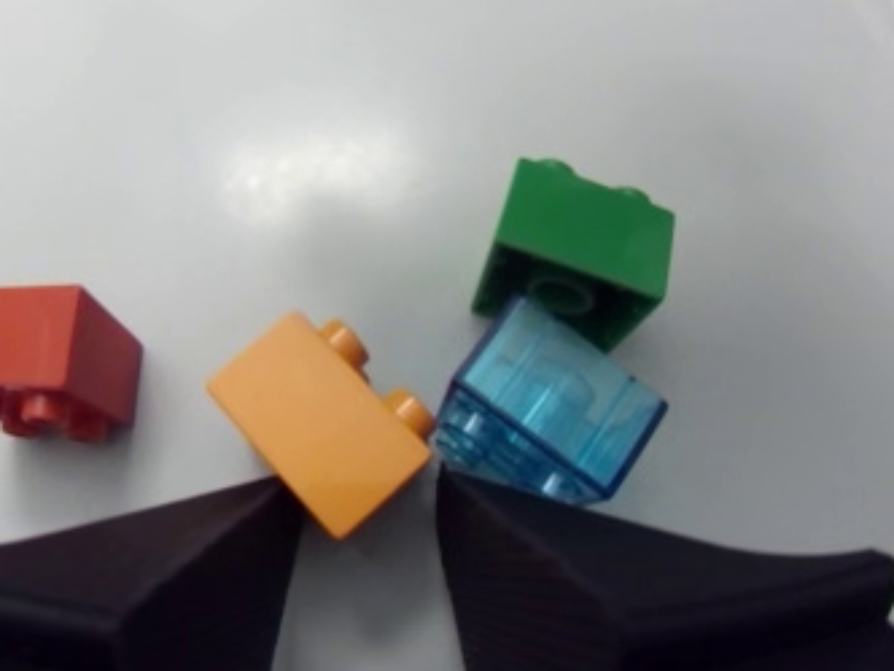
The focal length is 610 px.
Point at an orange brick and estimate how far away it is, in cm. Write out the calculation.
Pixel: (321, 424)
Edge pixels: (260, 337), (395, 494)
Size in pixels = √((395 - 260)² + (494 - 337)²) = 207 px
Real size ≈ 3.2 cm
Distance from the camera = focal length × real size / size in pixels = 610 × 3.2 / 207 = 9.4 cm
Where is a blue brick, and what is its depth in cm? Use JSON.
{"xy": [550, 410], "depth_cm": 9.1}
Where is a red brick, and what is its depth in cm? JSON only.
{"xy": [39, 357], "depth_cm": 9.3}
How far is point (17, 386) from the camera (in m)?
0.092
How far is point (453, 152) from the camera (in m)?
0.143
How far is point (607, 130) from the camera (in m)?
0.146
